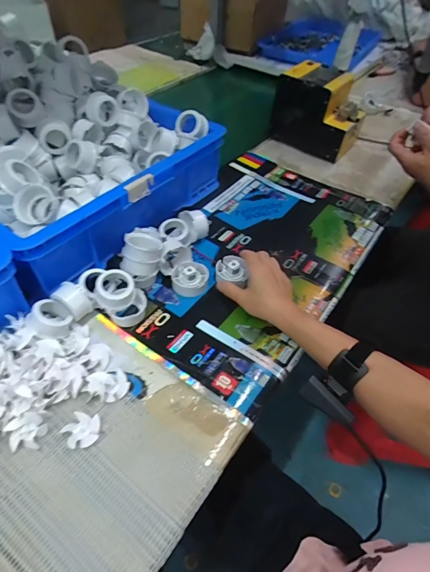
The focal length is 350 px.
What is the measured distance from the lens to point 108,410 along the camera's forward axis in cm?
41.3

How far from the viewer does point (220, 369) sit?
450 millimetres

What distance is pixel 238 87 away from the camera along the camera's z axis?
46.90 inches

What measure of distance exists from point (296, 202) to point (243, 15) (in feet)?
2.538

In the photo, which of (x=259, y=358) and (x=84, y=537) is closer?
(x=84, y=537)

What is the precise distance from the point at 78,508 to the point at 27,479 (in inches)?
2.49

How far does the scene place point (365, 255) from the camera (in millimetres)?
605

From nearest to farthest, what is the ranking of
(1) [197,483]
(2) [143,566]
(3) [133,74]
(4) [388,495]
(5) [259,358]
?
1. (2) [143,566]
2. (1) [197,483]
3. (5) [259,358]
4. (4) [388,495]
5. (3) [133,74]

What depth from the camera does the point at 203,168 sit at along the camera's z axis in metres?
0.646

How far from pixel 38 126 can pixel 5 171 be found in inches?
6.25

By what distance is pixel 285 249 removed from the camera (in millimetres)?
607

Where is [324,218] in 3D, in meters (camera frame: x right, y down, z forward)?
(0.204, -0.126, 0.658)

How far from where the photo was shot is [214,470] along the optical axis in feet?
1.230

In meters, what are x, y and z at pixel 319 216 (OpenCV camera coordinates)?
(0.196, -0.130, 0.663)

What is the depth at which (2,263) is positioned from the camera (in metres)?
0.401

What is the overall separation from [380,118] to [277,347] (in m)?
0.812

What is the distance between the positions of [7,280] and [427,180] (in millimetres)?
642

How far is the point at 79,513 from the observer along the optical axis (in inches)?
13.51

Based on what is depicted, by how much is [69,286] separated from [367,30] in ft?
4.359

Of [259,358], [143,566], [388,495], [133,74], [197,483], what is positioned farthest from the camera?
[133,74]

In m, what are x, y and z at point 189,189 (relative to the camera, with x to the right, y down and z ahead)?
(-0.046, -0.175, 0.640)

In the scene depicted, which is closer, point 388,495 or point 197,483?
point 197,483

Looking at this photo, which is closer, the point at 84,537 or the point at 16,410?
the point at 84,537
